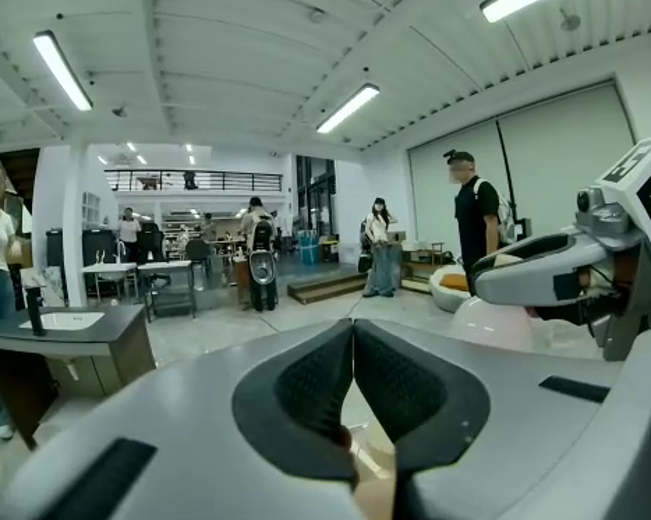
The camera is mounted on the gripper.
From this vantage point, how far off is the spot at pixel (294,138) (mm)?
3553 mm
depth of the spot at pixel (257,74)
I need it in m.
1.777 m
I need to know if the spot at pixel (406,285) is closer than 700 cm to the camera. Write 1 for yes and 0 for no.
1
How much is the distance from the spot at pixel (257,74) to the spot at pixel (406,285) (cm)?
369.7 cm
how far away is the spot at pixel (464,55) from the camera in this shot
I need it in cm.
130.9 cm
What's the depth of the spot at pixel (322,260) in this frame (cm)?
566.3 cm
